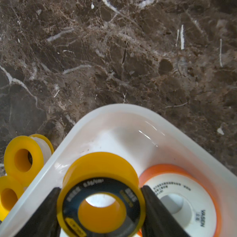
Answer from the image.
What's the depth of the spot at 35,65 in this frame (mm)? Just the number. 180
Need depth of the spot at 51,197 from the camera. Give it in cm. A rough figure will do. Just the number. 8
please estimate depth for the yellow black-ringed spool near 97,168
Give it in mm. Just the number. 75
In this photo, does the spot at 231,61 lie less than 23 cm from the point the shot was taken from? yes
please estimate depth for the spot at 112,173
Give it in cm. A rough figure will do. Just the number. 7
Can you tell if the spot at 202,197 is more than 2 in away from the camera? yes
